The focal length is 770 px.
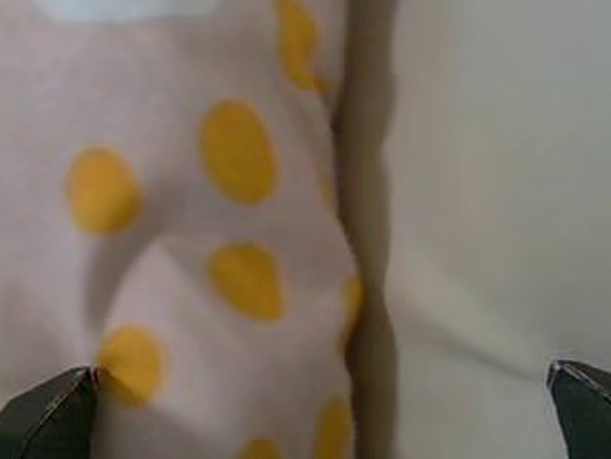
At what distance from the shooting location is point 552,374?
4.92 inches

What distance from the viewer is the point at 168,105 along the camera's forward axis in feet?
0.359

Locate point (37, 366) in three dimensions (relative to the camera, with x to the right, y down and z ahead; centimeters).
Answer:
(-3.9, 2.0, 11.0)

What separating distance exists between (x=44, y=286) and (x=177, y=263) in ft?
0.066

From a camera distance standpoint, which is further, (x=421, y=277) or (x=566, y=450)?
(x=421, y=277)

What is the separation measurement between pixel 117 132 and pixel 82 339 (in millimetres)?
30

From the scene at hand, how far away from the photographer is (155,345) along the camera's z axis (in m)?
0.104

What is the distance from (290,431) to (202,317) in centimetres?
2.2

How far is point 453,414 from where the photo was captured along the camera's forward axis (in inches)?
4.84

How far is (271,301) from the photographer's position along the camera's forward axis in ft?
0.378

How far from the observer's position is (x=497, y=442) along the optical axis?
0.118m

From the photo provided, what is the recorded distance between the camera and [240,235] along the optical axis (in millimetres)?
115

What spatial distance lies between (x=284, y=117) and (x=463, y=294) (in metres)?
0.046

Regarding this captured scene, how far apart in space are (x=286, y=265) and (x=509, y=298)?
4.1 centimetres

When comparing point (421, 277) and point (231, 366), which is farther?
point (421, 277)

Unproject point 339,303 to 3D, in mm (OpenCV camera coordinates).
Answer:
(6, 13, 130)

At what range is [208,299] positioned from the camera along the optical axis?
0.347 feet

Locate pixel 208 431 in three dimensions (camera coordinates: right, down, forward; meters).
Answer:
(-0.013, 0.027, 0.100)

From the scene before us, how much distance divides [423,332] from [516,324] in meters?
0.016

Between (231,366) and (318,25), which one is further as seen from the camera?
(318,25)

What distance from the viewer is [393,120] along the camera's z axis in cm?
16.8
